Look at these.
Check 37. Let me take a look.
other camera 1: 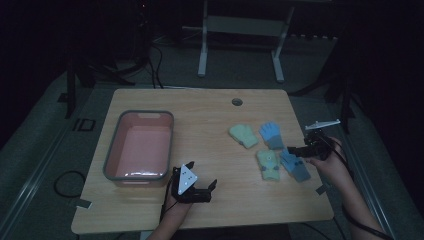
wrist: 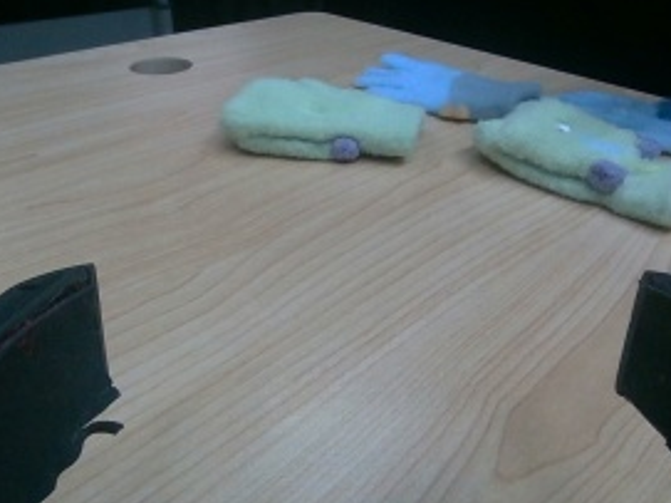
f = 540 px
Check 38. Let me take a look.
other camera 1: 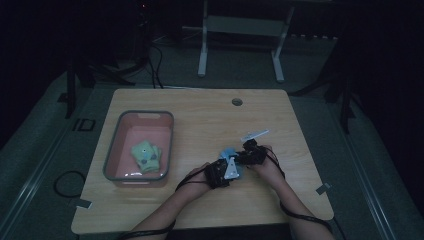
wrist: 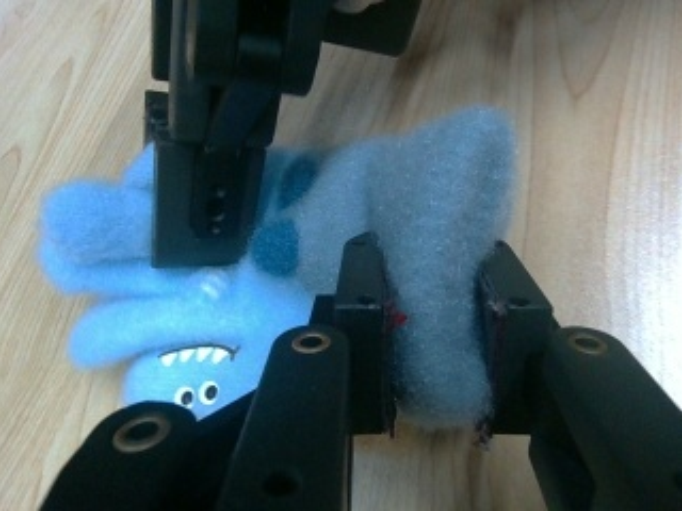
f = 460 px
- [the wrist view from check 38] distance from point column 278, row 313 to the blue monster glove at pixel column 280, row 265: 1.1 centimetres.
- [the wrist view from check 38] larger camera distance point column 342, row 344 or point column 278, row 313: Point column 278, row 313.
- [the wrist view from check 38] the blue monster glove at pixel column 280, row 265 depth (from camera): 10.3 centimetres.
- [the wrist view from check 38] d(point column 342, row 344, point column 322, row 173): 4.8 centimetres.
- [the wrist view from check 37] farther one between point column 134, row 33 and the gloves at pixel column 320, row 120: Point column 134, row 33.
